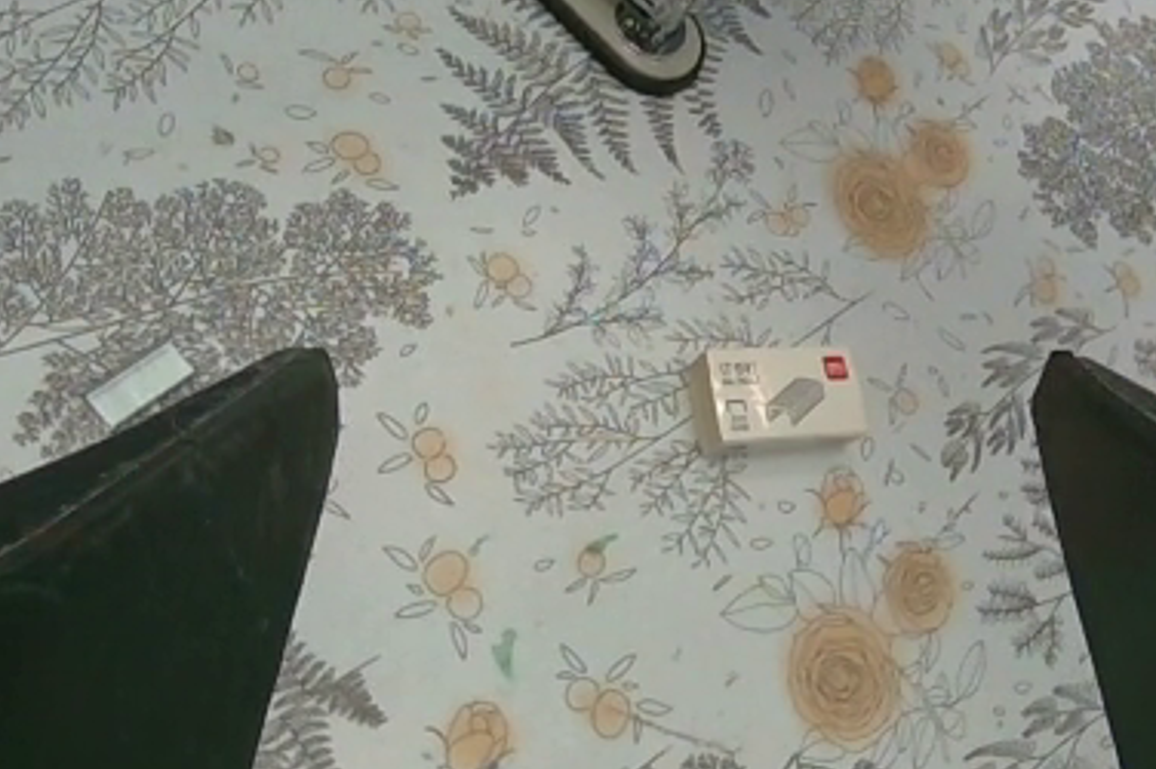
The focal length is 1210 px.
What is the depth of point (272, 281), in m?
0.344
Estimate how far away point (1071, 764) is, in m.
0.394
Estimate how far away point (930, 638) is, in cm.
39.0
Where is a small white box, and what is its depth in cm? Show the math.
Position in the image: (754, 395)
Opposite edges: (772, 350), (781, 445)
Span in pixels = sqrt((781 - 772)^2 + (445 - 350)^2) = 95 px
True span ≈ 3.1 cm
Depth = focal length * true span / span in pixels = 1210 * 3.1 / 95 = 39.5 cm
